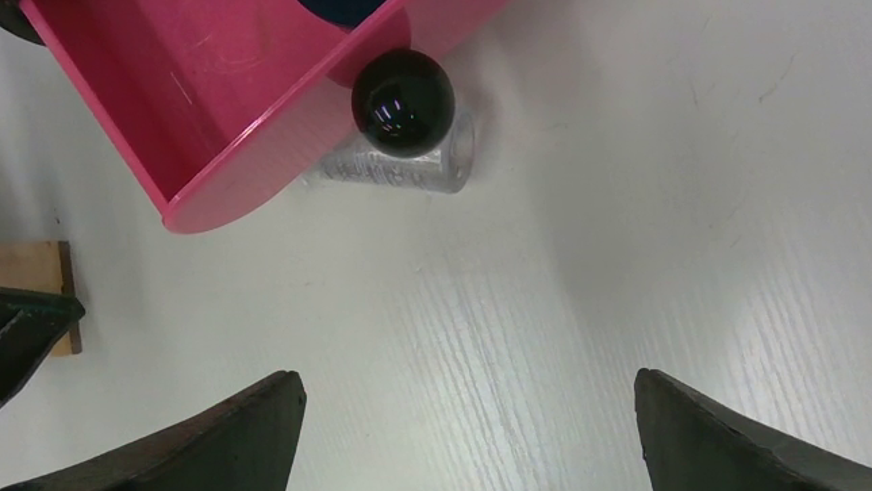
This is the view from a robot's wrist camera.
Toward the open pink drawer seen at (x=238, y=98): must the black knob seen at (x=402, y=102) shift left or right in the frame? left
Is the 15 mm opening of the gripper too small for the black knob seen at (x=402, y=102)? yes
